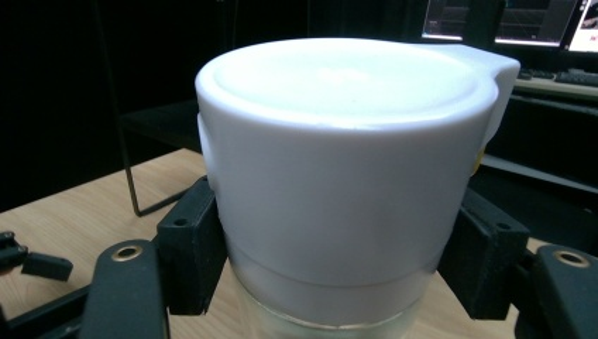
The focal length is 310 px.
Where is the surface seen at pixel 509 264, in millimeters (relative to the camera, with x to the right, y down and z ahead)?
(48, 21, 69)

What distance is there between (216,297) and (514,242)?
0.244 metres

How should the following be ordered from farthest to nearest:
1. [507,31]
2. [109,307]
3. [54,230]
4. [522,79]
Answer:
[507,31]
[522,79]
[54,230]
[109,307]

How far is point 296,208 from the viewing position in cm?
5.5

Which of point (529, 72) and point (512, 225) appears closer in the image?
point (512, 225)

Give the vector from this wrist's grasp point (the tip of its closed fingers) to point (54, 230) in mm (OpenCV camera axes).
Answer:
(-271, 57, 214)

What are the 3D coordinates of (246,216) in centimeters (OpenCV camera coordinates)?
(-1.1, 0.9, 6.3)

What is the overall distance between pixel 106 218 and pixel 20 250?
0.375 ft

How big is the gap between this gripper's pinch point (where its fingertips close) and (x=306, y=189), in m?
0.060

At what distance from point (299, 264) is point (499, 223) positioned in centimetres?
4.7

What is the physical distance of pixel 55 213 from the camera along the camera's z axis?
1.160ft

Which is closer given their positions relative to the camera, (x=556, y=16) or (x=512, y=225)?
(x=512, y=225)

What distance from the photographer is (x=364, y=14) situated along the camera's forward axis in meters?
2.257

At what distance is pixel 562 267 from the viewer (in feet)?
0.195

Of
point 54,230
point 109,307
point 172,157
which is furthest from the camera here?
point 172,157

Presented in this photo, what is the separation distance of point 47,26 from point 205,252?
100.4 centimetres

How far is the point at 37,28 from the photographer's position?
2.488ft

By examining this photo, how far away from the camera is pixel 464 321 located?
9.82 inches

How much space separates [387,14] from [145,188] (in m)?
2.458

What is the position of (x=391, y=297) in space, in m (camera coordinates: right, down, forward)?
(0.021, 0.029, 0.069)

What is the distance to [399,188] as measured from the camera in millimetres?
53

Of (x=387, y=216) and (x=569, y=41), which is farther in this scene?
(x=569, y=41)

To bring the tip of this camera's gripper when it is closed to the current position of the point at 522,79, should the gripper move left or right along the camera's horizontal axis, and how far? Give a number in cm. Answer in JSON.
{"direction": "right", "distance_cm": 101.0}

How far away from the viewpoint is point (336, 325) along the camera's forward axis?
7.1 cm

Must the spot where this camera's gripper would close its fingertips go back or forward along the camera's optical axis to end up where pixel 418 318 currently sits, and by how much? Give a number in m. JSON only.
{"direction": "forward", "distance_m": 0.138}

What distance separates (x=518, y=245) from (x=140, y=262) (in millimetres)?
82

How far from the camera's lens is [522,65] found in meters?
1.790
